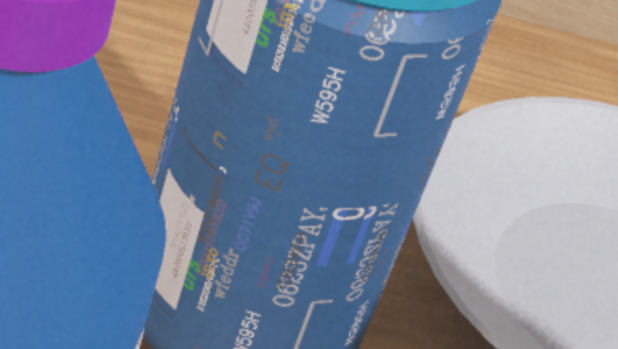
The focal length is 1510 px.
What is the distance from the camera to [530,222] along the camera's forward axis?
50.4 cm

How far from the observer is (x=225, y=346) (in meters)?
0.400

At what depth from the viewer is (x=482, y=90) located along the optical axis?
56.2cm

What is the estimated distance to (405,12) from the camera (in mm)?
337

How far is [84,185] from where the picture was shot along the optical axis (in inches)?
9.54

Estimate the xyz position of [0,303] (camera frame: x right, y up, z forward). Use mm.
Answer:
(-49, -21, 239)

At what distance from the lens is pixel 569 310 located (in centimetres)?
47.6

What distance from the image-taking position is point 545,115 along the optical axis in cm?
52.4

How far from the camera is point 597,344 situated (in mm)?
468

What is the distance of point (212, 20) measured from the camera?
35.7 cm
